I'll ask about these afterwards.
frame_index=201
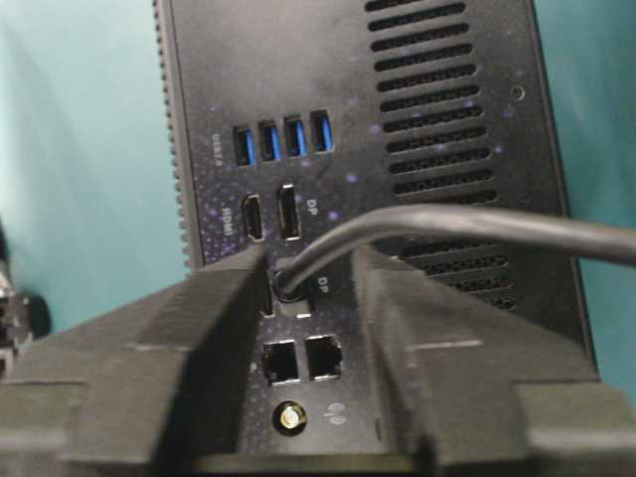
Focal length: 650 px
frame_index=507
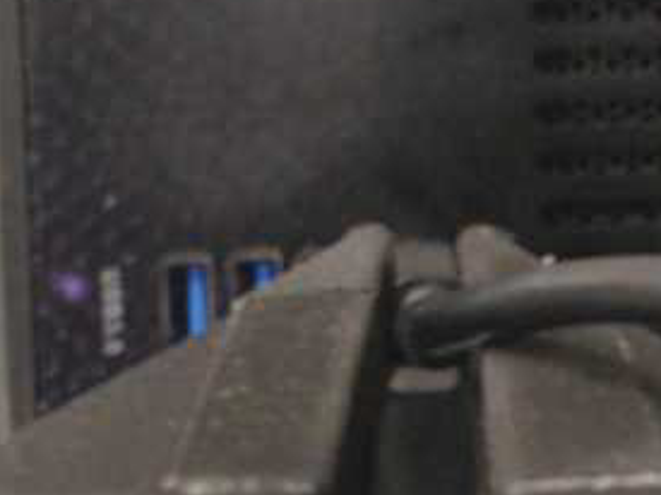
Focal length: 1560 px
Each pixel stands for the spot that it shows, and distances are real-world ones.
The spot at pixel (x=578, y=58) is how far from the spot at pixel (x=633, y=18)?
It's about 0.9 centimetres.
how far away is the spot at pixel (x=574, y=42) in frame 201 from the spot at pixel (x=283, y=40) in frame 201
It's about 21.1 centimetres.
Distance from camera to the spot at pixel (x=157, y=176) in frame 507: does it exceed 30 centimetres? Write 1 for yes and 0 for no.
0
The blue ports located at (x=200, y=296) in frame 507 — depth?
19.8 centimetres from the camera.
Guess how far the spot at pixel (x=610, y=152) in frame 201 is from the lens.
Its depth is about 33.7 centimetres.
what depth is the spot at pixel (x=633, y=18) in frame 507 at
The depth is 19.9 centimetres.
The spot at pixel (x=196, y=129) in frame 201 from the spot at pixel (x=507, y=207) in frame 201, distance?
About 9.3 centimetres.
